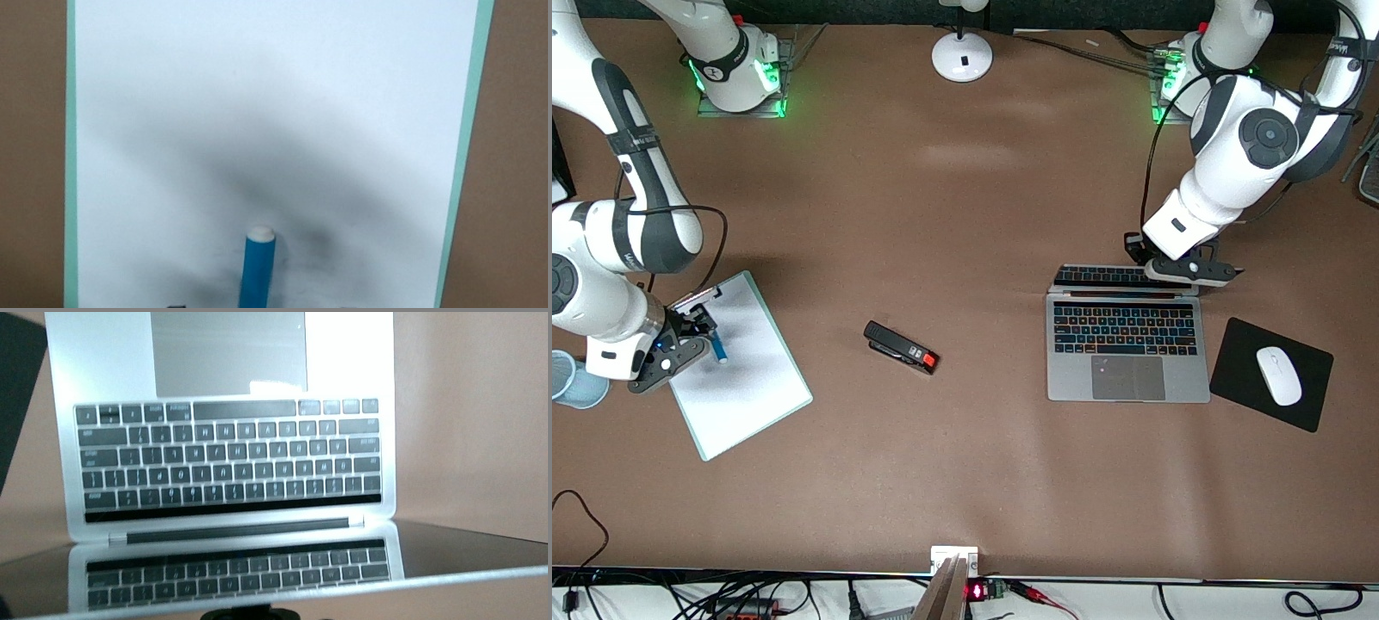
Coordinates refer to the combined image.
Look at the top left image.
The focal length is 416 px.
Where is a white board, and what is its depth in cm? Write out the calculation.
Position in the image: (270, 83)
Edges: (65, 165), (456, 206)
Size in the image = sqrt((456 - 65)^2 + (206 - 165)^2) = 393 px
True size: about 22.2 cm
Distance = focal length * true size / size in the image = 416 * 22.2 / 393 = 23.5 cm
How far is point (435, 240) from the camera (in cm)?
23.5
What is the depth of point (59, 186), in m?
0.237
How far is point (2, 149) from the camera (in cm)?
23.4
